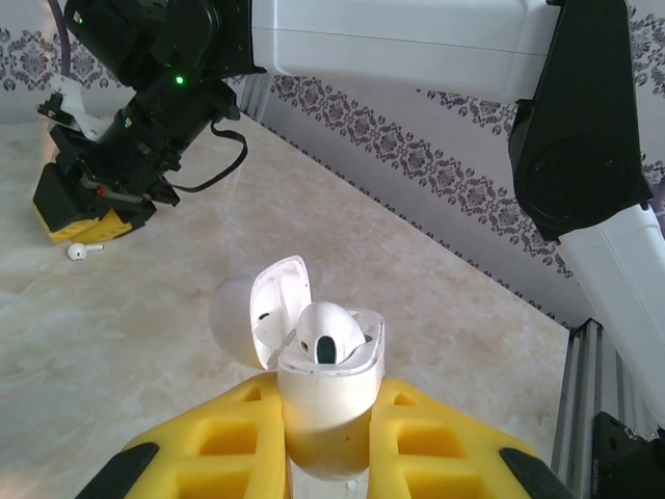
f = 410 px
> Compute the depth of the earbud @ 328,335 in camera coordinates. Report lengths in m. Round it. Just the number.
0.08
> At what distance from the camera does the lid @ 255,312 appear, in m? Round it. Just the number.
0.08
